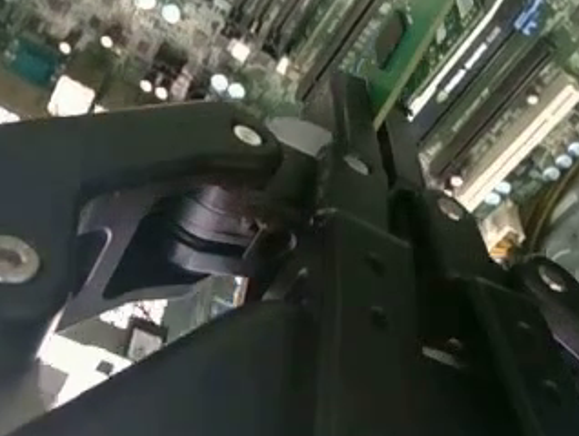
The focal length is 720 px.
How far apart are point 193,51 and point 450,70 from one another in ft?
0.458

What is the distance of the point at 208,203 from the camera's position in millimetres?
115

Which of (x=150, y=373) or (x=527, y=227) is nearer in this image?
(x=150, y=373)

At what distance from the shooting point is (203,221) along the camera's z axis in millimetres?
117

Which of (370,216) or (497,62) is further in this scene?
(497,62)

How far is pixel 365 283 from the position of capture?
0.300 feet

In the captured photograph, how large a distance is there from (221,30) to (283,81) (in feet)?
0.152

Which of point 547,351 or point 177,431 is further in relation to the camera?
point 547,351

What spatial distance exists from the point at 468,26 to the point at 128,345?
0.559ft

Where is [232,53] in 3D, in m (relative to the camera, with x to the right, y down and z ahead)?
(-0.028, -0.080, 0.348)

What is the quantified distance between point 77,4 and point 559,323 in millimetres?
291

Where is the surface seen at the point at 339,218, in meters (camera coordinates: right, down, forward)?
(0.007, 0.000, 0.103)

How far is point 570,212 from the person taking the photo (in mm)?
362

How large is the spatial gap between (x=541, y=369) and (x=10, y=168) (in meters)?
0.069

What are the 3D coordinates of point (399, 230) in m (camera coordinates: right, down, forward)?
(0.020, 0.002, 0.129)

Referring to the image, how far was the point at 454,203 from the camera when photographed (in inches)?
5.26

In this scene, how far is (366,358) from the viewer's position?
3.13 inches

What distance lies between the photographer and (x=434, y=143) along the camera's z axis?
1.209 ft

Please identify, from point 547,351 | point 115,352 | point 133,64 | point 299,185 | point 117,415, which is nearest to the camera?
point 117,415

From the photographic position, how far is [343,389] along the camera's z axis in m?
0.074

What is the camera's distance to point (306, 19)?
1.080ft

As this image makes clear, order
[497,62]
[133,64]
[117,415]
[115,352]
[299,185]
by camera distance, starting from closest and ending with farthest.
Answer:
[117,415], [299,185], [115,352], [497,62], [133,64]
